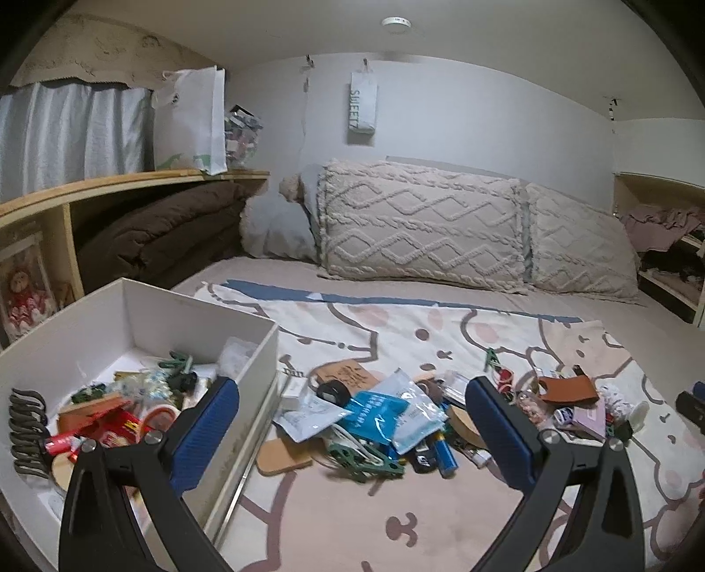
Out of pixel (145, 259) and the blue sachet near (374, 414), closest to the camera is the blue sachet near (374, 414).
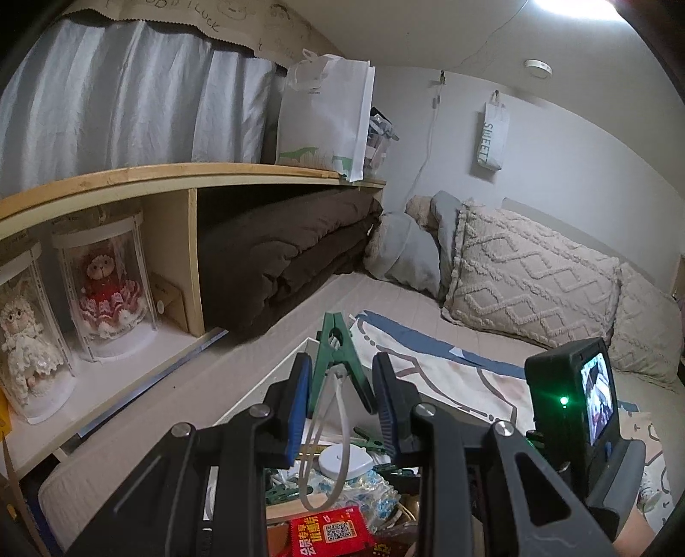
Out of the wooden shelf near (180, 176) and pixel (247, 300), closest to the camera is the wooden shelf near (180, 176).
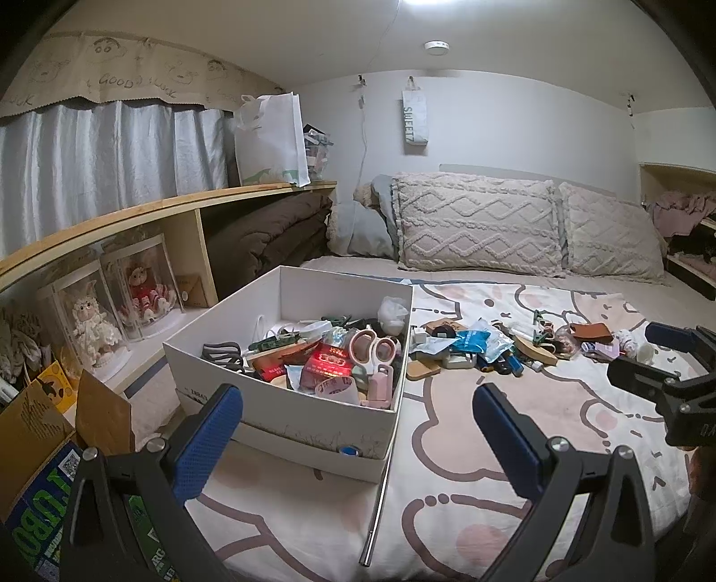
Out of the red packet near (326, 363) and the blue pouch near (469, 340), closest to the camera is the red packet.
